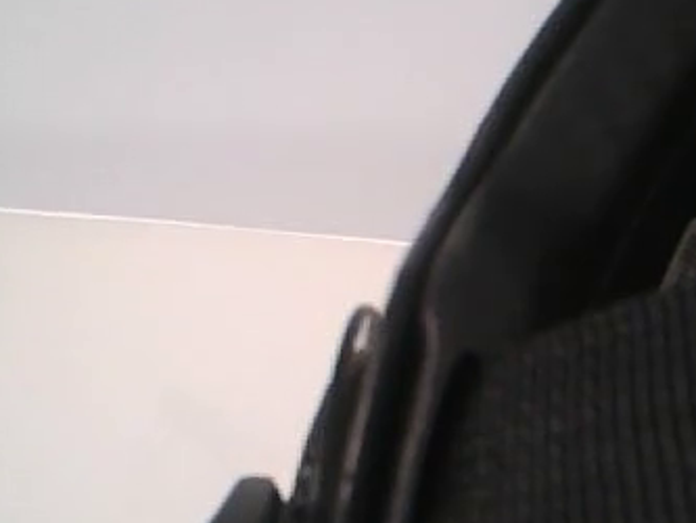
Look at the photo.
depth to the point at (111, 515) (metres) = 1.017
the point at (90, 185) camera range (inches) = 44.7
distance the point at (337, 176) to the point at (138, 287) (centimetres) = 34.3
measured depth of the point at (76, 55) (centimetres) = 87.9
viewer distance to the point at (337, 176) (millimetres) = 902
